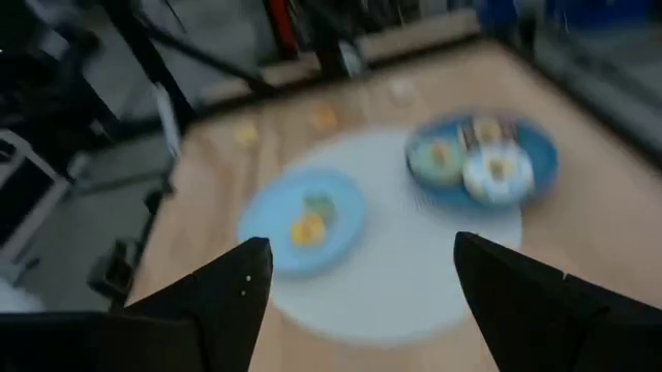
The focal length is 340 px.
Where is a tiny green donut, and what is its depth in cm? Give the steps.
Position in the image: (435, 153)
Edges: (410, 161), (462, 161)
Apparent size = 462 - 410 = 52 px
True size ≈ 7.0 cm
Distance from the camera = focal length * true size / apparent size = 340 * 7.0 / 52 = 45.8 cm
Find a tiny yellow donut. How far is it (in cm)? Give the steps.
Position in the image: (306, 231)
Edges: (291, 229), (325, 229)
Apparent size = 325 - 291 = 34 px
True size ≈ 4.7 cm
Distance from the camera = focal length * true size / apparent size = 340 * 4.7 / 34 = 47.0 cm
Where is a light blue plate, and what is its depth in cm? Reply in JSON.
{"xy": [274, 210], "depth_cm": 51.0}
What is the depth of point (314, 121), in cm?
67.3
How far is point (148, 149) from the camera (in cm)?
257.9
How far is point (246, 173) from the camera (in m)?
0.61
